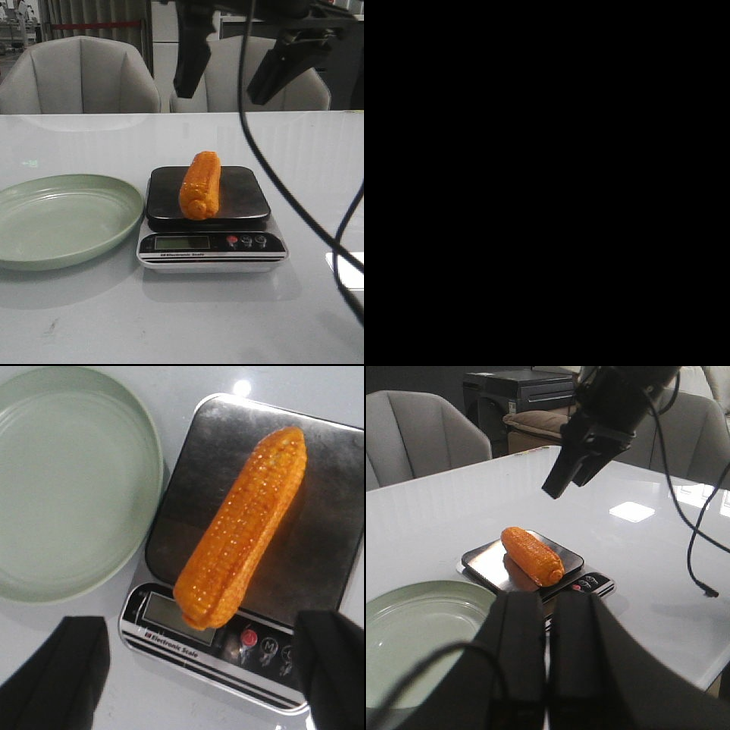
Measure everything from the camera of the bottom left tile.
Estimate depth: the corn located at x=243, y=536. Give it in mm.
around 217 mm
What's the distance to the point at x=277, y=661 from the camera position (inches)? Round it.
around 10 in
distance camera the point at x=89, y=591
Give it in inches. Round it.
around 11 in
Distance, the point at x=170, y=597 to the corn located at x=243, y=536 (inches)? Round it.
around 3 in
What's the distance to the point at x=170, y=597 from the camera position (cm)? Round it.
around 28 cm
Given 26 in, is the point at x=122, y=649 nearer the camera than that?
yes
